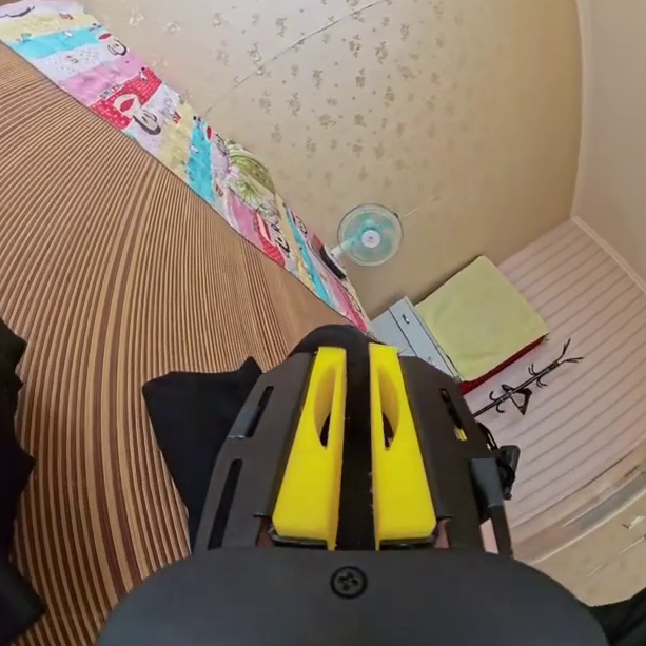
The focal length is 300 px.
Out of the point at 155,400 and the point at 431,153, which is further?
the point at 431,153

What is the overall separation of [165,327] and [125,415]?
0.198 metres

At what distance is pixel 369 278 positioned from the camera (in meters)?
3.035

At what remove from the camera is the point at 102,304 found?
1.279 feet

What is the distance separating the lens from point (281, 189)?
6.713 feet

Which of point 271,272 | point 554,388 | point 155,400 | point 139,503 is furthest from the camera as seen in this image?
point 554,388

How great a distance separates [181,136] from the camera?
111.1 cm

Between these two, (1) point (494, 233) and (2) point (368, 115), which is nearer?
(2) point (368, 115)

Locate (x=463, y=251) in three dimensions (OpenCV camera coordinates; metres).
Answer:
(1.597, -0.860, 3.144)

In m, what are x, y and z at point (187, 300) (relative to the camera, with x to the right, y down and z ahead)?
(-0.284, -0.049, 0.591)

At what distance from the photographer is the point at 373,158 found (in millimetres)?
2058

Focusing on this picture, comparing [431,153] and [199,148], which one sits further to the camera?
[431,153]

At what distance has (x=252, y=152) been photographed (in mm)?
1771

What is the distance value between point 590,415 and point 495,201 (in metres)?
2.637

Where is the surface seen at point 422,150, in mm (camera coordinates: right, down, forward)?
(747, -1404, 2082)

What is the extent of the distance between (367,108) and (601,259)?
140.80 inches

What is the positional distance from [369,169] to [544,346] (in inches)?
109.63

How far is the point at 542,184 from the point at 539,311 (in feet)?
5.088

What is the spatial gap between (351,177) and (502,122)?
4.887 feet

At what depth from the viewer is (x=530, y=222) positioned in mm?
3091

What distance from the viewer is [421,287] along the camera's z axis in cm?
341.9

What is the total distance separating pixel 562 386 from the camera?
2612 millimetres

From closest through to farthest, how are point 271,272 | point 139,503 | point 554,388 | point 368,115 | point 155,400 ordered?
point 139,503, point 155,400, point 271,272, point 368,115, point 554,388
